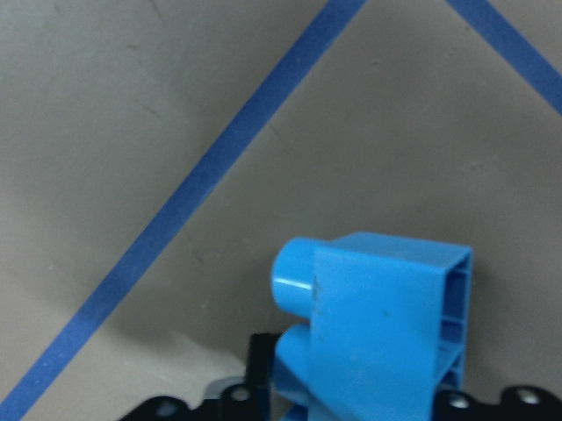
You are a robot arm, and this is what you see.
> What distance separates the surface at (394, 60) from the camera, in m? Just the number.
0.143
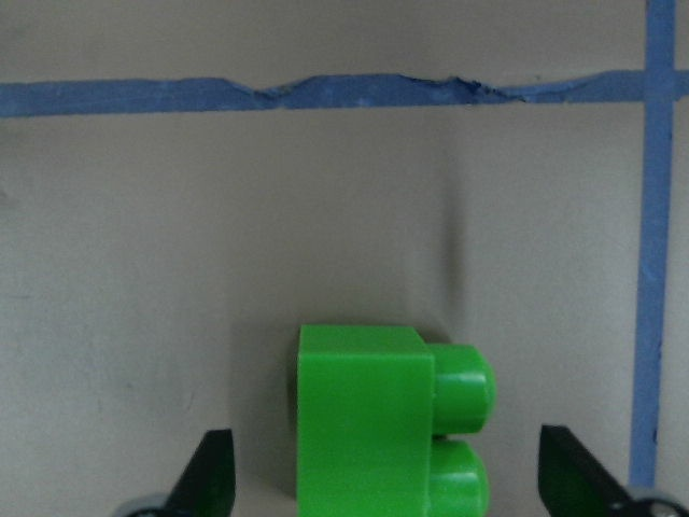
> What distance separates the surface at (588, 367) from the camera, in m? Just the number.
0.175
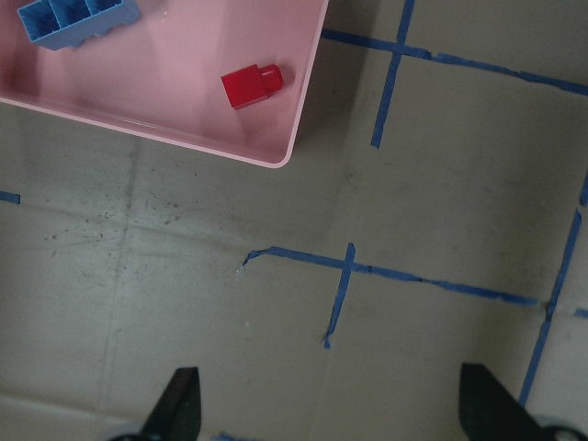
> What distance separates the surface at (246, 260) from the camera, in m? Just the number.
0.481
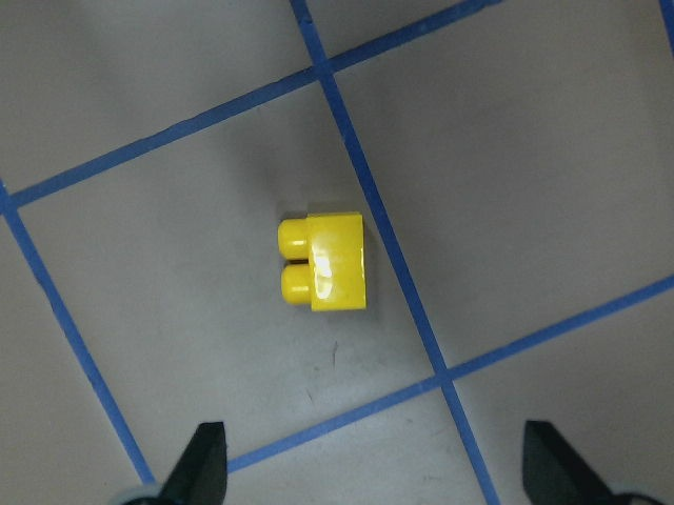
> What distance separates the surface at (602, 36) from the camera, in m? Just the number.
0.336
